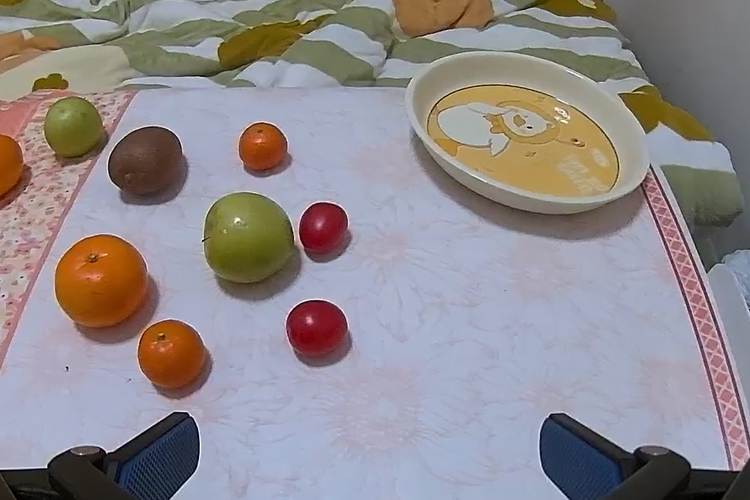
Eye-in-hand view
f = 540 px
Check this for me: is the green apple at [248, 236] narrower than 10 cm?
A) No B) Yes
B)
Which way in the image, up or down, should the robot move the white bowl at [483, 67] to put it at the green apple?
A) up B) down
B)
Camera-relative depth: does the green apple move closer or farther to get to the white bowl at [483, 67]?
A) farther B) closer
A)
